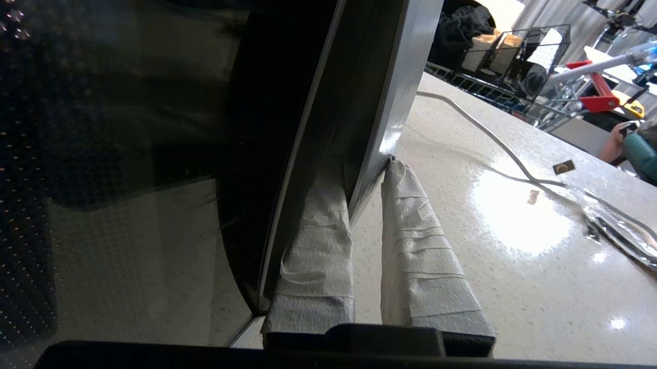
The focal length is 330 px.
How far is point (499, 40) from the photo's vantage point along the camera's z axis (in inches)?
43.74

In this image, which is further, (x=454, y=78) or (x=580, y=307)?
(x=454, y=78)

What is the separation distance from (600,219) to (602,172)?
18.4cm

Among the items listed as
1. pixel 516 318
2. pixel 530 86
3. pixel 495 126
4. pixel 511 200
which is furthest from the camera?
pixel 530 86

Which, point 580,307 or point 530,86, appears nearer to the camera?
point 580,307

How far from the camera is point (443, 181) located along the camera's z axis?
0.428 metres

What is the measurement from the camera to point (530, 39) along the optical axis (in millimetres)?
1082

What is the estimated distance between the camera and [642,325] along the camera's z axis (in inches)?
13.91

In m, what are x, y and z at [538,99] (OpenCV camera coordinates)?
(0.663, -0.275, 1.043)

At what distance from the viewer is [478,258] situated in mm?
349

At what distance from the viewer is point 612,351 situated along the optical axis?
1.034 feet

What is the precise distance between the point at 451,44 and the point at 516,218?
83.9 centimetres

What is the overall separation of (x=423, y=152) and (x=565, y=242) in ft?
0.693

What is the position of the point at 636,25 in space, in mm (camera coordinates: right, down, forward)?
(3298, -1727, 3521)

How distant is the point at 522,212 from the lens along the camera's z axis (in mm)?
433

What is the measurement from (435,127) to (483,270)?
0.844 feet

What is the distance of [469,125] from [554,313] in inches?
13.33

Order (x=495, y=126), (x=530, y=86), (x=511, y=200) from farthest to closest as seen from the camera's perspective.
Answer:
(x=530, y=86) > (x=495, y=126) > (x=511, y=200)

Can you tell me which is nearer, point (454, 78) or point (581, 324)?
point (581, 324)

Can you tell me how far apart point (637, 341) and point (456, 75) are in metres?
0.930

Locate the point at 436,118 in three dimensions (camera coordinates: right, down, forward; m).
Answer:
(0.176, -0.112, 0.548)

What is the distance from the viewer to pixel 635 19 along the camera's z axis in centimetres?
353.4

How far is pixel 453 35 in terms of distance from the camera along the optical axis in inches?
42.42
